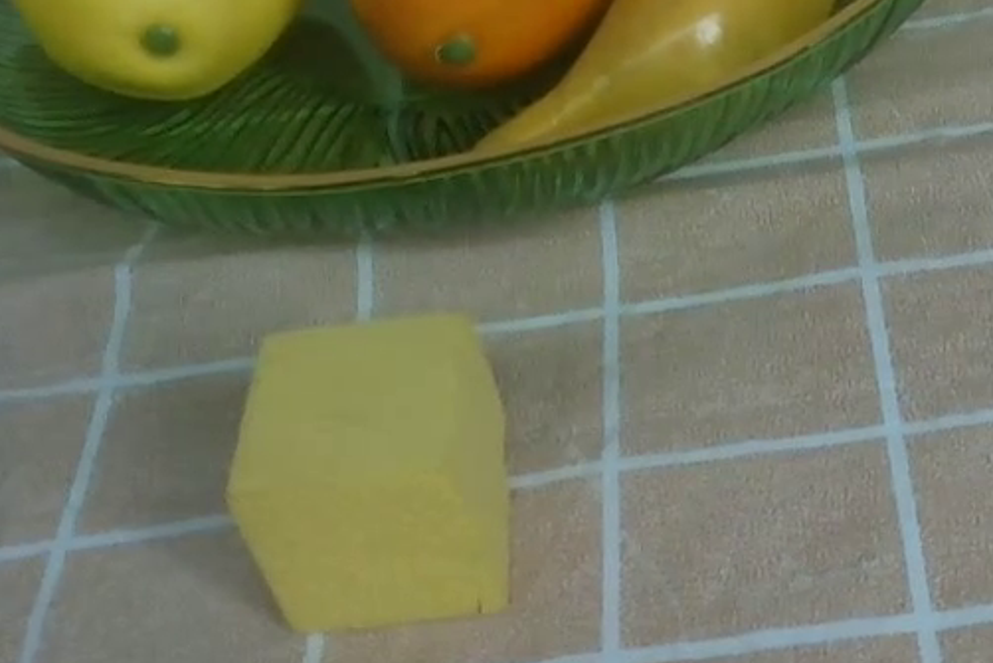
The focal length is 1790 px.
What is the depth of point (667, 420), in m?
0.309
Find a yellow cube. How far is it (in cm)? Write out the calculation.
Position in the image: (372, 446)
Endpoints: (350, 326), (385, 624)
Apparent span = √((385 - 350)² + (624 - 326)²) = 300 px
True span ≈ 4.7 cm
Distance = focal length · true span / apparent span = 1790 · 4.7 / 300 = 28.0 cm
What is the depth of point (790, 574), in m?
0.280
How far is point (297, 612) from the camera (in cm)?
28.3
